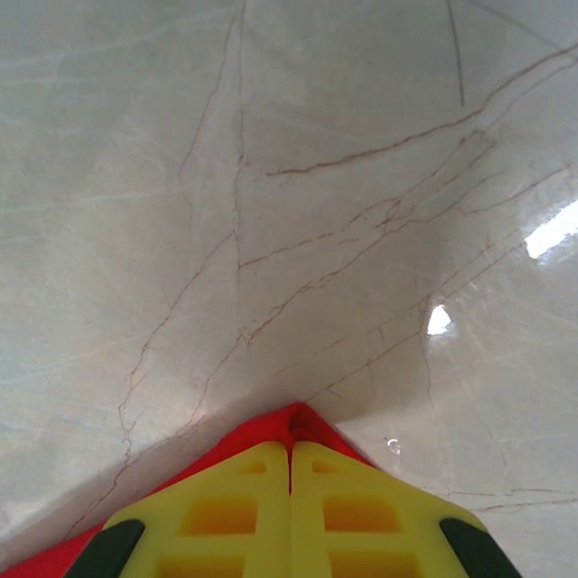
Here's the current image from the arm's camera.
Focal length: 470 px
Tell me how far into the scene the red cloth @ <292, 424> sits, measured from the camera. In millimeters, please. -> 94
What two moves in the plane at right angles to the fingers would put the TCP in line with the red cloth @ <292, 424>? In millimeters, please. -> right by 0, up by 7
